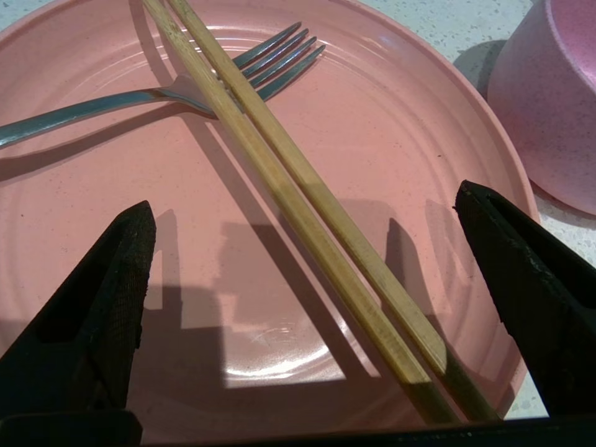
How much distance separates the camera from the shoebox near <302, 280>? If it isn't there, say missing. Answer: missing
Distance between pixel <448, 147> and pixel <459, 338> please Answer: ~7 cm
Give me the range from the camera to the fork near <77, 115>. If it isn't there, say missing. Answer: 13 cm.
